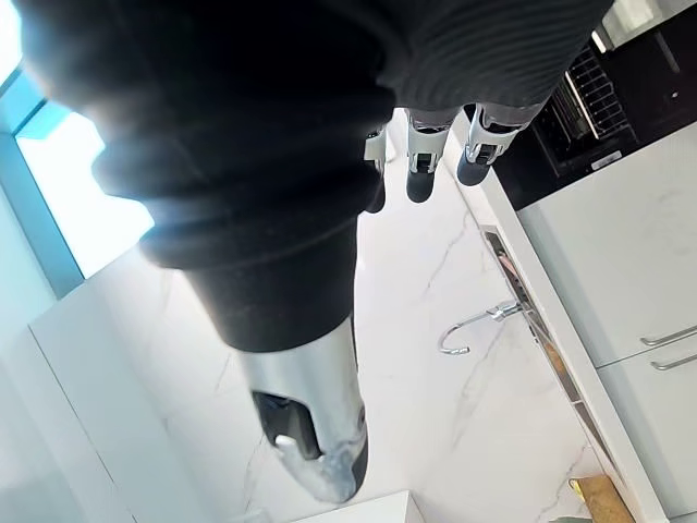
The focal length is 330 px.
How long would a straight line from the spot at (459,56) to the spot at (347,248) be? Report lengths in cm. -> Estimated: 5.6 centimetres.
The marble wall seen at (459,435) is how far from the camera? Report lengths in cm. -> Approximately 121.9 centimetres.
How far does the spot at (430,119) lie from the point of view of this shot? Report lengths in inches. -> 5.0 inches.
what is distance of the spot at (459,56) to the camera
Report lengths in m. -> Depth: 0.077 metres.
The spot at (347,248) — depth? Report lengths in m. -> It's roughly 0.061 metres from the lens.
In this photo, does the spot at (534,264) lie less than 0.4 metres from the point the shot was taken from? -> no
